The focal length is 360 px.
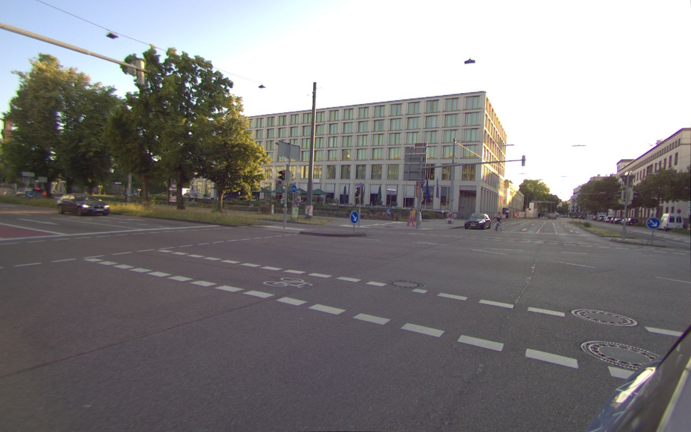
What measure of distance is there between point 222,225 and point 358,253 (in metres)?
11.6

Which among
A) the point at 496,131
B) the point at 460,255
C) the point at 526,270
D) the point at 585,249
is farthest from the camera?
the point at 496,131

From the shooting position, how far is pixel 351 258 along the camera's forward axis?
32.8 feet

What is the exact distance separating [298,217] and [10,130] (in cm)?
4968

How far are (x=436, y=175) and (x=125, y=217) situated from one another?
2246 inches

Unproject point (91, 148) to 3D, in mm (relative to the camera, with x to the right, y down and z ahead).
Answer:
(-31664, -7798, 45440)

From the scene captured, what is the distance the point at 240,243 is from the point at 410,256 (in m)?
5.99

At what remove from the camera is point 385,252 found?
11.4m

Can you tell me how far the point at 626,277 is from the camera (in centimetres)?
845

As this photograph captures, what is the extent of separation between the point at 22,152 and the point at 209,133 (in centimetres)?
3999

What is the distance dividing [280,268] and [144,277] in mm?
2733

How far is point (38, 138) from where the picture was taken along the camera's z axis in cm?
4793

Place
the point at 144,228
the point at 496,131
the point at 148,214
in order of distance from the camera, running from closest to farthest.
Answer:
the point at 144,228 < the point at 148,214 < the point at 496,131

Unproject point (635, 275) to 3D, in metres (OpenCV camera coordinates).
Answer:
(7.25, 1.50, 8.79)

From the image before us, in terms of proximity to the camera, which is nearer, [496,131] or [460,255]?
[460,255]

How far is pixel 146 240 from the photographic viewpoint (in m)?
12.8

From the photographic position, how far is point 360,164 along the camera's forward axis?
256ft

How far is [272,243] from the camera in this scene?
1280cm

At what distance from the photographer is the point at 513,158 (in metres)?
27.7

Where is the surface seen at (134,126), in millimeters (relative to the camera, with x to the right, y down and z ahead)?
(-21782, -8672, 37745)

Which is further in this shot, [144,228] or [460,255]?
[144,228]

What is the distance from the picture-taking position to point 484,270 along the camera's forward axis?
28.9 feet

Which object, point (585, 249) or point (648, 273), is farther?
point (585, 249)
